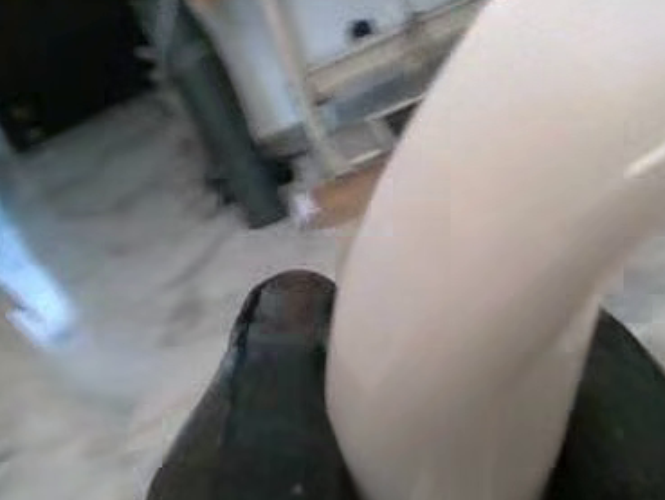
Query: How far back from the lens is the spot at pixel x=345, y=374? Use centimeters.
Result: around 6.0 centimeters
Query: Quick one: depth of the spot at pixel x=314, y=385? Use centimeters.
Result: around 6.5 centimeters
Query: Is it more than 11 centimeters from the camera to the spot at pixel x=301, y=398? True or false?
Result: false
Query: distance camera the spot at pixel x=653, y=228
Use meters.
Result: around 0.062 meters
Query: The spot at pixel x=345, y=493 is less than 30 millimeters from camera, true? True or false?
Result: false
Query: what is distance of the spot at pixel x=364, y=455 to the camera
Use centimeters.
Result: around 6.0 centimeters
